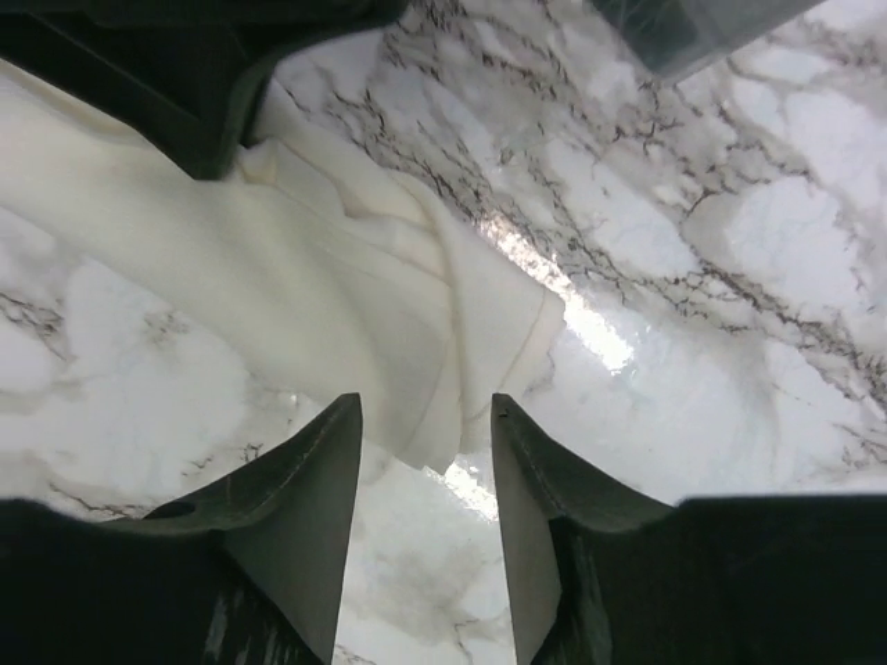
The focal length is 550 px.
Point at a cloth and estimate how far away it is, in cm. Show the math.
Location: (319, 259)
Edges: (199, 321), (324, 131)
Apparent size = sqrt((324 - 199)^2 + (321 - 131)^2) = 227 px
Physical size ≈ 8.1 cm
Depth = focal length * physical size / apparent size = 550 * 8.1 / 227 = 19.6 cm
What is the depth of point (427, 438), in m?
0.210
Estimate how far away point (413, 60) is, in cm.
18.8
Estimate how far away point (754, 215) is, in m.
0.210
